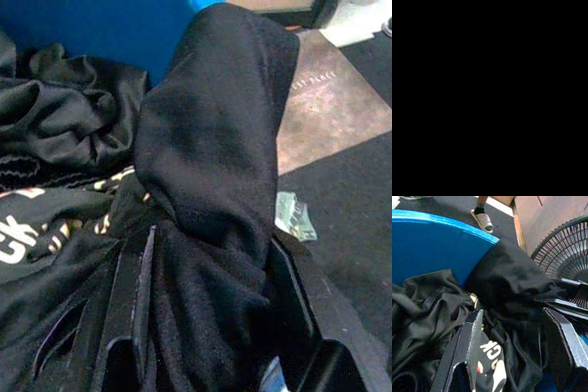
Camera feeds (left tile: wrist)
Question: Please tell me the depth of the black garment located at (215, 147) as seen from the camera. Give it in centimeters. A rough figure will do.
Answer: Estimated at 10 cm.

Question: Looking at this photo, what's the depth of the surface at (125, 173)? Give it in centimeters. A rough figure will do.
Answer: Estimated at 18 cm.

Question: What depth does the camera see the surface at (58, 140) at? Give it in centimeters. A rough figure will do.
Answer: 19 cm.

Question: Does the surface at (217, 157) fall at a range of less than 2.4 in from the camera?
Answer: no

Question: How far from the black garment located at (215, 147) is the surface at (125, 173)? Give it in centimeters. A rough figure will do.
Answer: Somewhere around 9 cm.

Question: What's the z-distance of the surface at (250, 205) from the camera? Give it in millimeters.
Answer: Its depth is about 92 mm.

